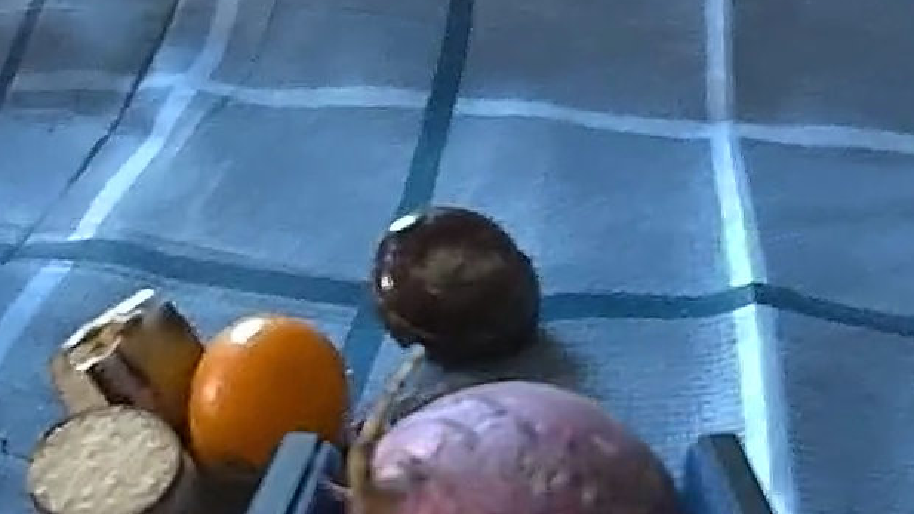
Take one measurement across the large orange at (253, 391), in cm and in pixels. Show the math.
True size ≈ 3.5 cm
Opposite edges: (190, 391), (347, 391)
Size in the image = 347 - 190 = 157 px
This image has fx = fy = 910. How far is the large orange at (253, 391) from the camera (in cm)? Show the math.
Distance from the camera = focal length · true size / size in the image = 910 · 3.5 / 157 = 20.3 cm
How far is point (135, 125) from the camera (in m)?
0.334
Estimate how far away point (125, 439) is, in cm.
17.2
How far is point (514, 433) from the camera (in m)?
0.106
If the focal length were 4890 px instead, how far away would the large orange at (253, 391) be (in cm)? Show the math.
Distance from the camera = focal length · true size / size in the image = 4890 · 3.5 / 157 = 109.0 cm
